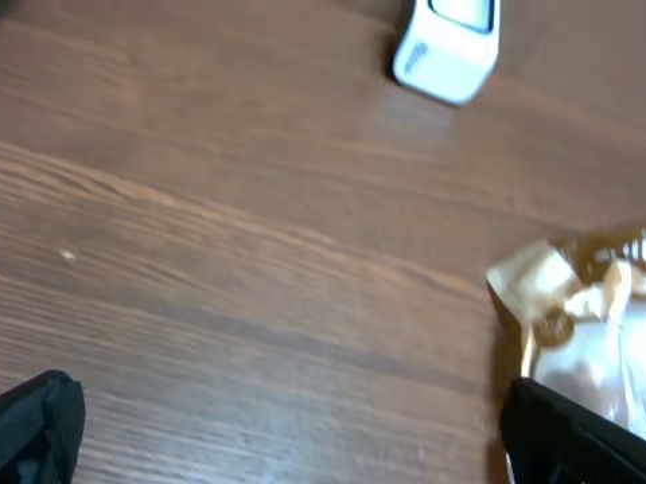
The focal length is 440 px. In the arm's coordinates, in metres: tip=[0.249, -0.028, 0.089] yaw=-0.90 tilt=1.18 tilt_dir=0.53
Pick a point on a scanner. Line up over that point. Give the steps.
Scanner: pixel (446, 47)
Where the gripper would land: below the picture
Error right in the picture: about 0.168 m
Error up in the picture: about 0.365 m
Picture right, in the arm's axes = (cos(yaw), sin(yaw)) = (cos(-0.90), sin(-0.90)) = (0.622, -0.783)
Picture up, in the arm's axes = (-sin(yaw), cos(yaw)) = (0.783, 0.622)
Move = error right * picture right + error up * picture up = 0.168 * (0.622, -0.783) + 0.365 * (0.783, 0.622) = (0.390, 0.095) m
Goal = tip + move = (0.249, -0.028) + (0.390, 0.095) = (0.639, 0.067) m
Distance to move = sqrt(0.390^2 + 0.095^2) = 0.401 m
Lined up already (within 0.02 m)? 0.401 >= 0.02, so no
